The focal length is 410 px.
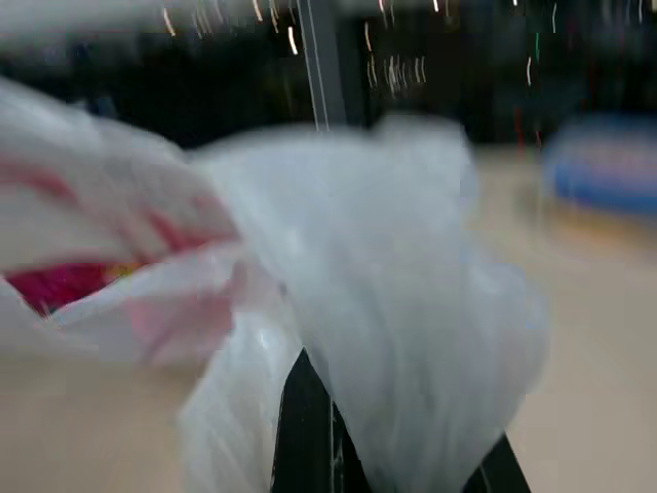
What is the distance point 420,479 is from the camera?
0.061 meters

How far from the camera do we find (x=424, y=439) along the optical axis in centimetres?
6.1

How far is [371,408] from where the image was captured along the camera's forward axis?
6.5 centimetres

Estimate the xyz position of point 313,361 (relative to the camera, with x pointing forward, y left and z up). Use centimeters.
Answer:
(6.9, 0.2, -2.0)

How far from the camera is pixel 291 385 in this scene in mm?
66

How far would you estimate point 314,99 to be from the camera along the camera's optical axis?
2.593ft

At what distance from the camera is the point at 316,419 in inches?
2.40

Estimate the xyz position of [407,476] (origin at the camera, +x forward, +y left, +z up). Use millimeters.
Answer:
(61, -13, -35)

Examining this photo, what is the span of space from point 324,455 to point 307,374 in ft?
0.044

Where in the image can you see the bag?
(411, 309)

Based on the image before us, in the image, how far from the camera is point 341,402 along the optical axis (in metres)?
0.066

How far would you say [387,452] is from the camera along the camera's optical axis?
0.062 meters
